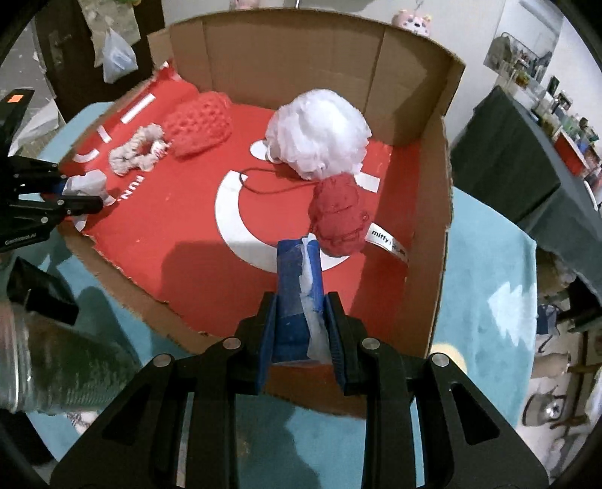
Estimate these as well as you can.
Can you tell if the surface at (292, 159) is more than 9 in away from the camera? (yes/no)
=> no
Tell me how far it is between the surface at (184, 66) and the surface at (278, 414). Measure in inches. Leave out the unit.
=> 16.0
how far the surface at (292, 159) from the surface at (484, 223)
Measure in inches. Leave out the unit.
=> 8.9
